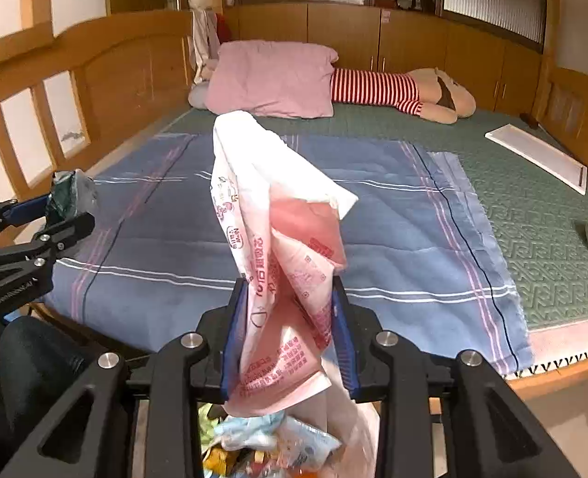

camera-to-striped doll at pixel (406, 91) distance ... 1035 mm.
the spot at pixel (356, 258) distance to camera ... 462 mm.
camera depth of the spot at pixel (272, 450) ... 253 mm.
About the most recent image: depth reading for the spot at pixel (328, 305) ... 112 mm.
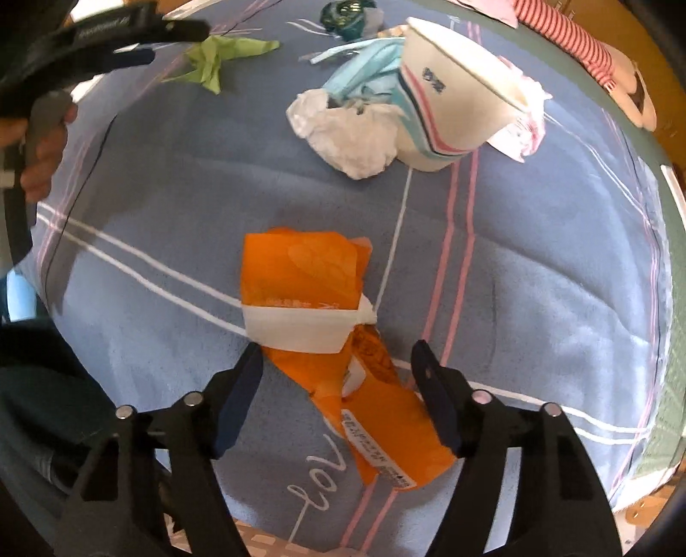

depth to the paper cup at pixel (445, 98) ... 101 mm.
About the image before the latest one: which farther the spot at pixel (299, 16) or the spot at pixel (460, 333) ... The spot at pixel (299, 16).
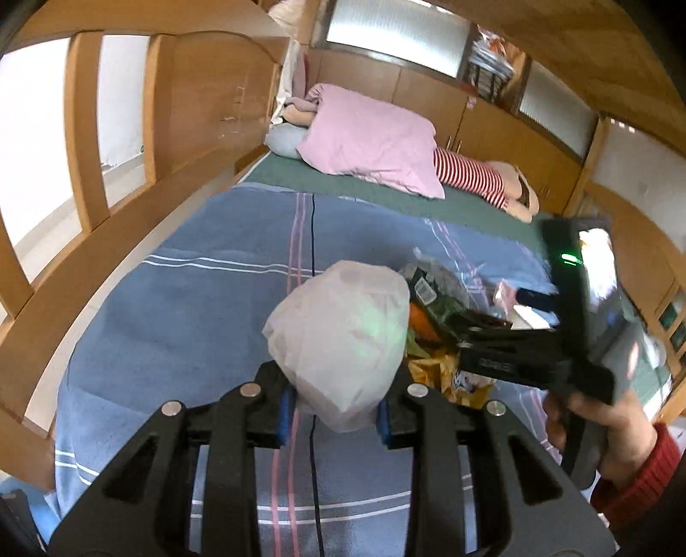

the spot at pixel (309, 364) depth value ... 83 mm.
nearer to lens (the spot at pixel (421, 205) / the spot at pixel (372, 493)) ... The spot at pixel (372, 493).
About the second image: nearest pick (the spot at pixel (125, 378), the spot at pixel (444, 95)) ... The spot at pixel (444, 95).
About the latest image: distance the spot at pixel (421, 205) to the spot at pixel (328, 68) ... 902 mm.
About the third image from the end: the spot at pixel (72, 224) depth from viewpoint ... 156 mm.
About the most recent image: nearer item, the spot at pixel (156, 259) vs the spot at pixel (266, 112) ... The spot at pixel (156, 259).
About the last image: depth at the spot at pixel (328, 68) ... 992 mm.
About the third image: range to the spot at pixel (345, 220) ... 525 mm.
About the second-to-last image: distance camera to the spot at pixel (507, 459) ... 114 mm.
